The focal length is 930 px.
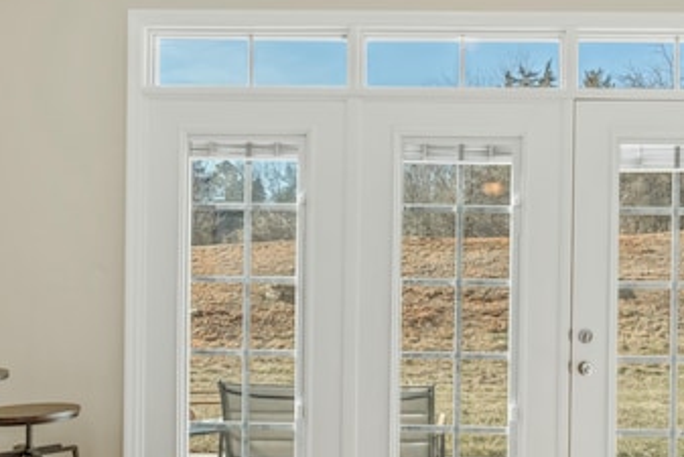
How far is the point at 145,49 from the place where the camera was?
429 centimetres

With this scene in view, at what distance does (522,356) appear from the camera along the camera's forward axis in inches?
156

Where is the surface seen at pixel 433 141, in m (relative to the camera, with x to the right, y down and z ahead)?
(0.40, -0.38, 4.09)

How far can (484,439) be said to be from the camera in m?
3.98

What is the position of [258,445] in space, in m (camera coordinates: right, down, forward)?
(-0.37, 0.96, 4.13)

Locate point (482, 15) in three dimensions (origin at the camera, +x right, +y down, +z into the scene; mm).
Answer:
(607, -915, 4069)

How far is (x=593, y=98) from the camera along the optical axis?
13.1 feet

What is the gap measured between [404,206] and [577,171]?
2.50ft

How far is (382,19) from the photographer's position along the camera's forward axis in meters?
4.14

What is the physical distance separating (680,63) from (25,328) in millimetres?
3099

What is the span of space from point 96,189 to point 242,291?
0.78m

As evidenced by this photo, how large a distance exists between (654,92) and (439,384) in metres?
1.57

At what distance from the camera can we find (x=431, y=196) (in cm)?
409

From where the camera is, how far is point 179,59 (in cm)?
432

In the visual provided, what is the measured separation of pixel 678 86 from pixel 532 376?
141 centimetres

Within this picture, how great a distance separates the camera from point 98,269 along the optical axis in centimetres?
425

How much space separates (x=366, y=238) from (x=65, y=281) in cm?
134

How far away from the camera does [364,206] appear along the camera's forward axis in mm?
4105
